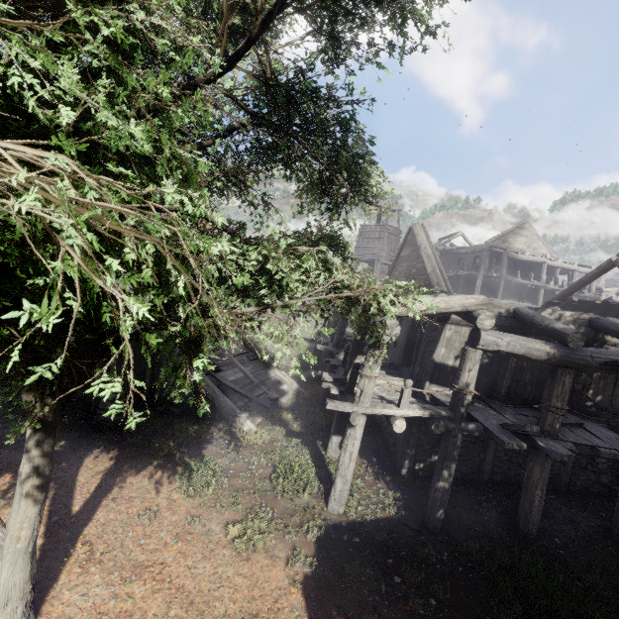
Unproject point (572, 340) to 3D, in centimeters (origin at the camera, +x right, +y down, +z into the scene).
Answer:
(636, 74, 771)

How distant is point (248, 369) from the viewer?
1545 centimetres

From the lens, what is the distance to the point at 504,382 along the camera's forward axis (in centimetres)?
982

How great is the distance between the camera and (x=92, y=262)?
5.10 feet

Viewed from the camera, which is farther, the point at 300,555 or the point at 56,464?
the point at 56,464

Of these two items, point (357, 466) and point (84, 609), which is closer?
point (84, 609)

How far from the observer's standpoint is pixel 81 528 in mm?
6850

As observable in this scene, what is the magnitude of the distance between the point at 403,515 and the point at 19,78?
10033 mm

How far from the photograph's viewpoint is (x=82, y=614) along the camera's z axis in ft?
17.0

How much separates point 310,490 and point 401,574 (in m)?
2.97

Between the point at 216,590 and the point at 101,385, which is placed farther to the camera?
the point at 216,590

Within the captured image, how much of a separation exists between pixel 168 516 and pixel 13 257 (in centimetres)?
752

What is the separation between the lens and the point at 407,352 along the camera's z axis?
12.1 meters

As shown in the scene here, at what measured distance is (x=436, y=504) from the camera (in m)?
7.76

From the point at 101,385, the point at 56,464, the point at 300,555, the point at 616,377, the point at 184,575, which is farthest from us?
the point at 616,377

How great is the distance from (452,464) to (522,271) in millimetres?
30994

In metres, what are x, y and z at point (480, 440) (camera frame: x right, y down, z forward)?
(5.37, 4.11, 10.02)

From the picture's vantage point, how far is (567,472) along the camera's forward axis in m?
9.96

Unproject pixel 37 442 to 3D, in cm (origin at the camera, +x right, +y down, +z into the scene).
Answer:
(-389, 190, 450)

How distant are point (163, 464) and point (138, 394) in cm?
565

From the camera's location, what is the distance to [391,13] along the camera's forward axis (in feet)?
10.9

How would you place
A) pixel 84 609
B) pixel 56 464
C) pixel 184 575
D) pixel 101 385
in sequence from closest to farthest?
pixel 101 385 < pixel 84 609 < pixel 184 575 < pixel 56 464

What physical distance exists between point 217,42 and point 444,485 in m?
9.35
